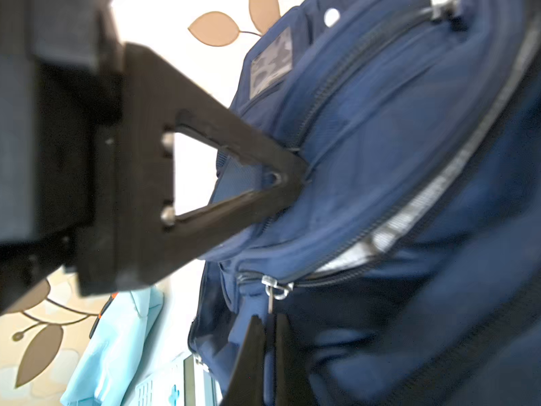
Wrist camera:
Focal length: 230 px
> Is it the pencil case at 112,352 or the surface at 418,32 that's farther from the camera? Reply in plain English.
I'd go with the pencil case at 112,352.
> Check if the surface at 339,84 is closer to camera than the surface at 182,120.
no
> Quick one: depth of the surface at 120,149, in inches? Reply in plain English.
2.6 in, roughly.
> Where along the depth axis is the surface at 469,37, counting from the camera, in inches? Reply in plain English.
Maybe 3.9 in.
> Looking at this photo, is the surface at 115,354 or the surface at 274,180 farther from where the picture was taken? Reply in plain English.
My answer is the surface at 115,354.
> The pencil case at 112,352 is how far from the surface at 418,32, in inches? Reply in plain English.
Looks like 20.2 in.
